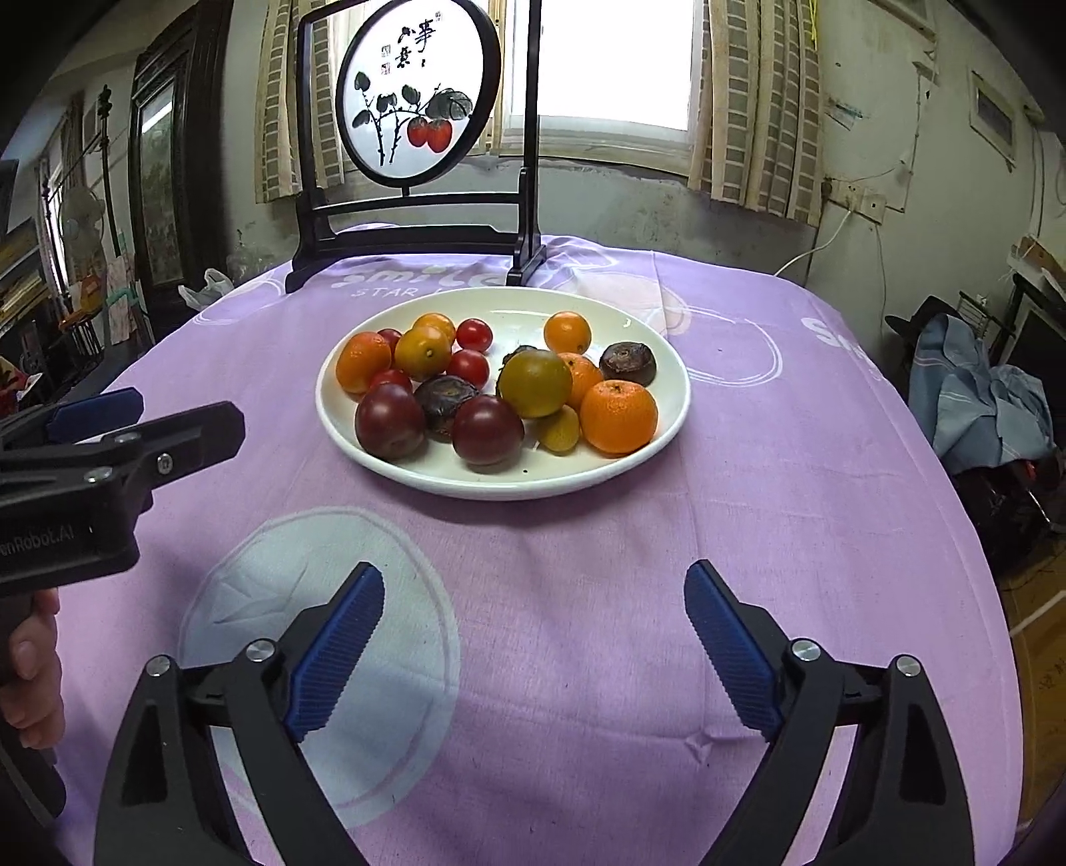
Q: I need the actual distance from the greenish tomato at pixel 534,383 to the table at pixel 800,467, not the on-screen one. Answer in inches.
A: around 7.4 inches
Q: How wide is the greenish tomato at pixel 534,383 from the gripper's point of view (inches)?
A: around 1.7 inches
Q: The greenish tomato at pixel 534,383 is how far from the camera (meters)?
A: around 0.212 meters
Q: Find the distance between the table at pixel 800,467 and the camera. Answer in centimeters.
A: around 23.7 centimeters
